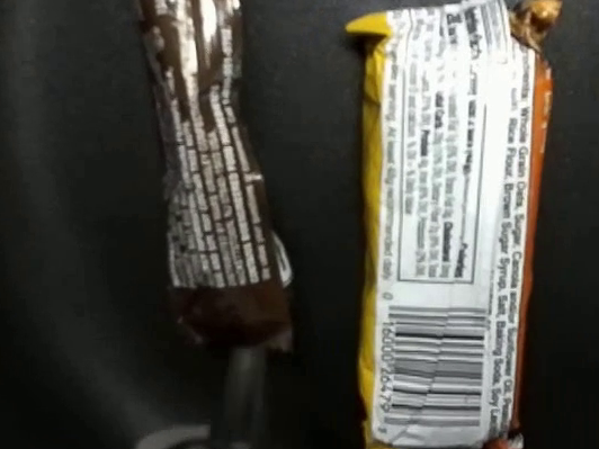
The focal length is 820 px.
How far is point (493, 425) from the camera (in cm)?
20.6
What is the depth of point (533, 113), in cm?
18.3
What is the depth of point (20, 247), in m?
0.21
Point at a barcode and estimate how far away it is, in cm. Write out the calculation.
Pixel: (436, 374)
Edges: (393, 366), (482, 368)
Span in the image = sqrt((482 - 393)^2 + (368 - 366)^2) = 89 px
Real span ≈ 2.2 cm
Distance = focal length * real span / span in the image = 820 * 2.2 / 89 = 20.3 cm
